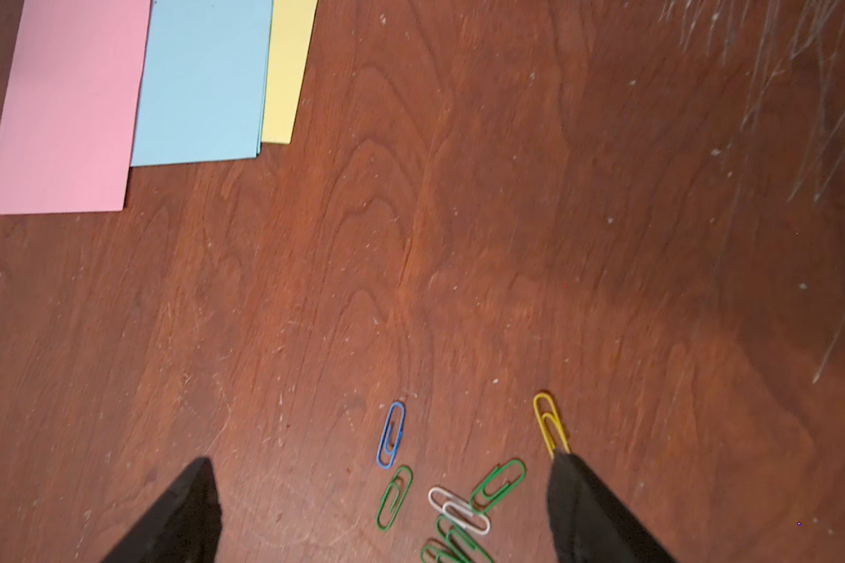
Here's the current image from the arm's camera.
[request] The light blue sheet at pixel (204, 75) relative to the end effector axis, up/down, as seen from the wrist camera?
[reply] About 3.0 cm up.
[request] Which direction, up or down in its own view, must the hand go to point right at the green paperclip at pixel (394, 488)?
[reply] Down, in its own frame.
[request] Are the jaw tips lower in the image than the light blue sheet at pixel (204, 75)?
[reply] Yes.
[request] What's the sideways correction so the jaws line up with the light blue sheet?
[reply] Roughly 11.8 cm to the left for the light blue sheet.
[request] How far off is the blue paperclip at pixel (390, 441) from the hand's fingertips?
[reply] It measures 13.1 cm.
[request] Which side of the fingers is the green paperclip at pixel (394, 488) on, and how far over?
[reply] I'd say 0.2 cm to the right.
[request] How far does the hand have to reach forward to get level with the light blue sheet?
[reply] About 23.8 cm.
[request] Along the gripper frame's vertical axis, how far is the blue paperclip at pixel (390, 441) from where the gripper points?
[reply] The up/down offset of the blue paperclip at pixel (390, 441) from the tool axis, in the gripper's frame, is 9.6 cm down.
